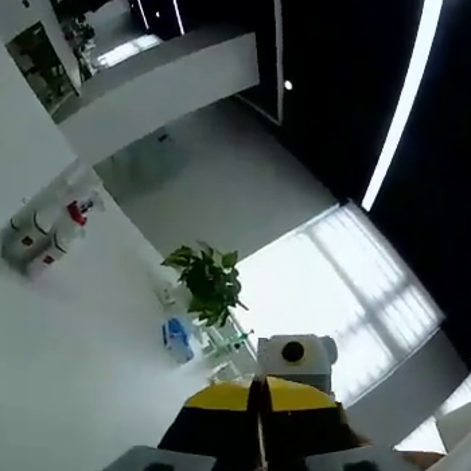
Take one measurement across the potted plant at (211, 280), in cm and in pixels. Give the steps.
Real span ≈ 31.4 cm
Edge pixels: (196, 251), (229, 315)
Span in the image = √((229 - 196)² + (315 - 251)²) = 72 px
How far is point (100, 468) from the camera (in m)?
0.230
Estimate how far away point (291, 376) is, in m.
0.262
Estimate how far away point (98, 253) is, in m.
0.711
